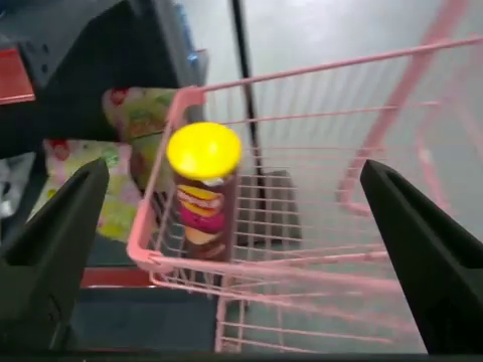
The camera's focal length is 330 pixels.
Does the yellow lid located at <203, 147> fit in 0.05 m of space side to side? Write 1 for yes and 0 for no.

0

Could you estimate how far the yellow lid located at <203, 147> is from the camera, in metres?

Depth: 0.293 m.

